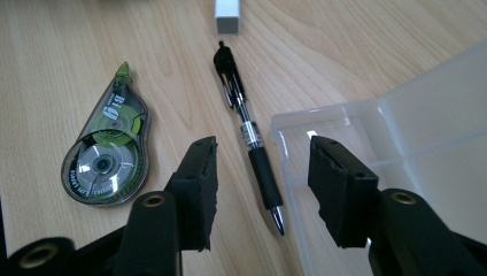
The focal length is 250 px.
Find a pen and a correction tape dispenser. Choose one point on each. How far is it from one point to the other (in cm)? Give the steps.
Pen: pixel (225, 66), depth ≈ 18.5 cm
Correction tape dispenser: pixel (106, 163), depth ≈ 15.0 cm
Gap across the image ≈ 9.8 cm
Depth gap = 18.5 − 15.0 = 3.5 cm
Total distance = √(gap across the image² + depth gap²) = √(9.8² + 3.5²) = 10.4 cm
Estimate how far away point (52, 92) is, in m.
0.184
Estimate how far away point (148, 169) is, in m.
0.163
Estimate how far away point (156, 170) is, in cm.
16.3
